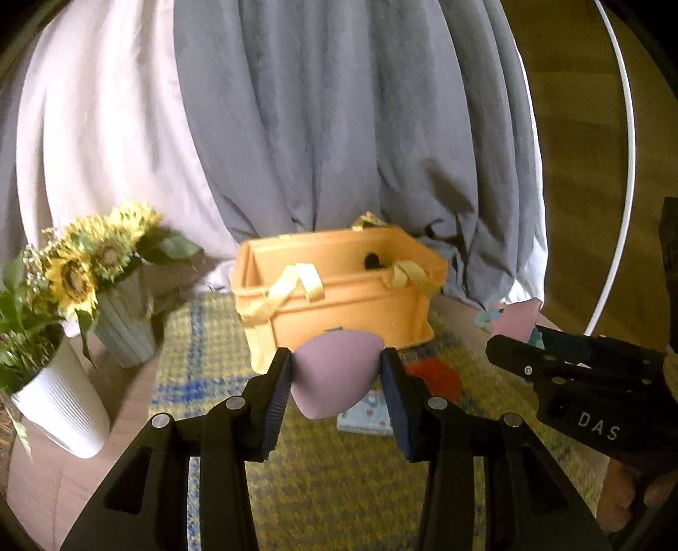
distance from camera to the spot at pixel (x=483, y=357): 358 millimetres
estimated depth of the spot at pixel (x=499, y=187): 375 millimetres
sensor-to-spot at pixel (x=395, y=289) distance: 325 millimetres
